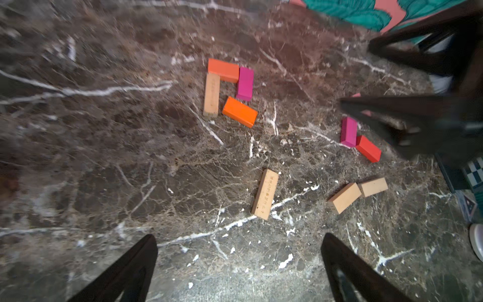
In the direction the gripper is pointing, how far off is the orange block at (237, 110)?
23.8 cm
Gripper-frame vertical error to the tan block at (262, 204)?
down 11.6 cm
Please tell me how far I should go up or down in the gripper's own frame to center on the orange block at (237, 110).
up 0.4 cm
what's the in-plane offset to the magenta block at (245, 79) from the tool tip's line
right 1.6 cm, then up 4.9 cm
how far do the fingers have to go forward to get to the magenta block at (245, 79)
28.6 cm
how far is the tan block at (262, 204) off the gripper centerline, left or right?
right 4.1 cm
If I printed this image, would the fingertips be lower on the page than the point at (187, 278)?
no
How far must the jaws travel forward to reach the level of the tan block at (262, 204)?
14.3 cm
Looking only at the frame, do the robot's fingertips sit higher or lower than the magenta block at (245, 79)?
lower
